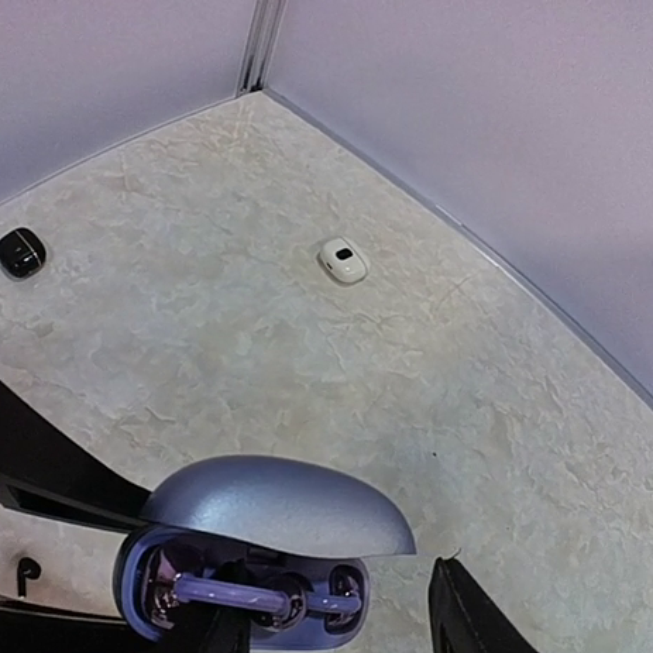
Operator: Along the tool's pointing axis, how far past the tip is the small black case at (19,250)?
(A) 72.7cm (B) 33.1cm (C) 159.7cm
Robot: B
Operator: Operator check: the small black case at (19,250) left or right of TCP?
(A) right (B) left
Robot: B
